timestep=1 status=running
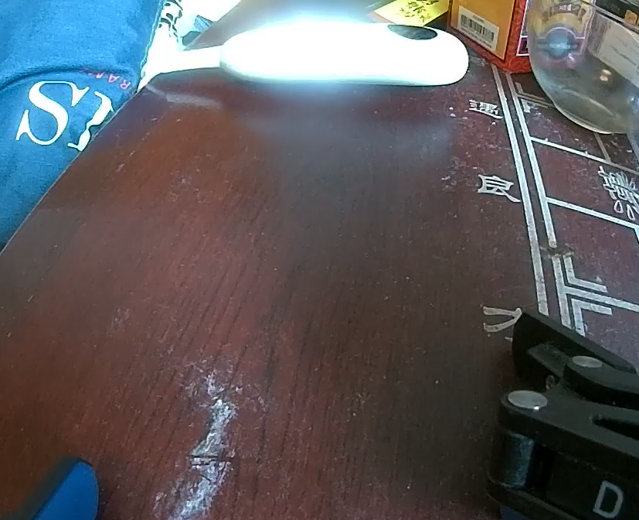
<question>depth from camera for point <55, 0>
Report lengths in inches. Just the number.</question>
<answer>19.6</answer>
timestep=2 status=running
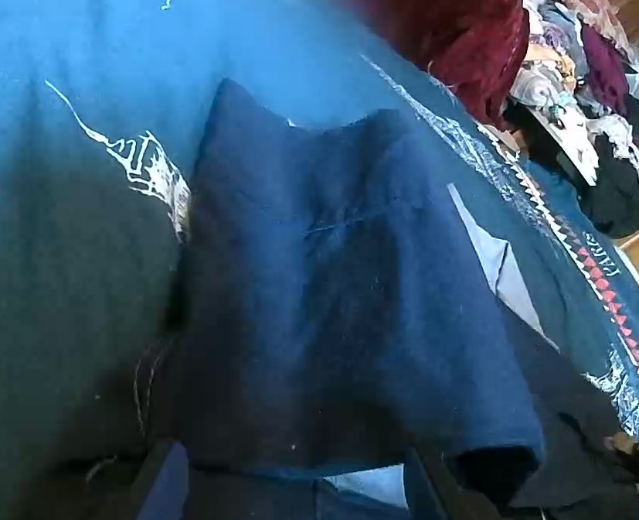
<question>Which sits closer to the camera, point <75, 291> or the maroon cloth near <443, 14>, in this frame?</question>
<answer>point <75, 291></answer>
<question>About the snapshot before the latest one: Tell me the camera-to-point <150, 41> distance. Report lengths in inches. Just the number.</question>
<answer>26.6</answer>
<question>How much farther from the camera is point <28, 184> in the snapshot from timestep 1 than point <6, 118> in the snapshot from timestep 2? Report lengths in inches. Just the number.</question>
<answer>8.9</answer>
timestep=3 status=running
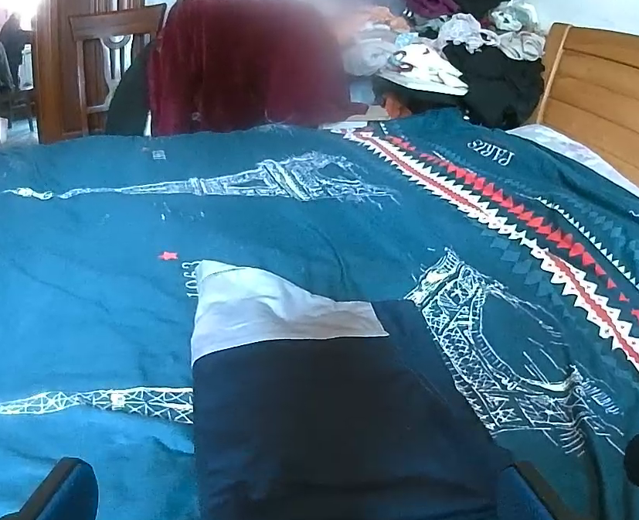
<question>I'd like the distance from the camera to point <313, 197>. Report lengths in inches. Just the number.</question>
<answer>36.5</answer>
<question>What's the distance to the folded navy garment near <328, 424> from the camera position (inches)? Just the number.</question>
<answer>15.8</answer>
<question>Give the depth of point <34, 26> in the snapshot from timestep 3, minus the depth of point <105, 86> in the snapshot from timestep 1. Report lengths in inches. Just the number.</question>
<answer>47.3</answer>
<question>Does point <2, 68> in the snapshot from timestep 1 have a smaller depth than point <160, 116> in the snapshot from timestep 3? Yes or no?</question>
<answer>Yes</answer>
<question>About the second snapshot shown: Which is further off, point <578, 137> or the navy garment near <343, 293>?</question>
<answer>point <578, 137></answer>
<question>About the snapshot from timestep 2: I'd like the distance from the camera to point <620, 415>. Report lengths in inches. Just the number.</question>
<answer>20.3</answer>
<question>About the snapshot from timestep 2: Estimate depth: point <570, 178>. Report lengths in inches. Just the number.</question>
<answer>57.4</answer>
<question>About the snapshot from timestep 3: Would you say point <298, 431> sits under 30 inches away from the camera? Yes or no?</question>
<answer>Yes</answer>
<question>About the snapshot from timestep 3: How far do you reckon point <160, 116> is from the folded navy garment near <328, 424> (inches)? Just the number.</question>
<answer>52.8</answer>
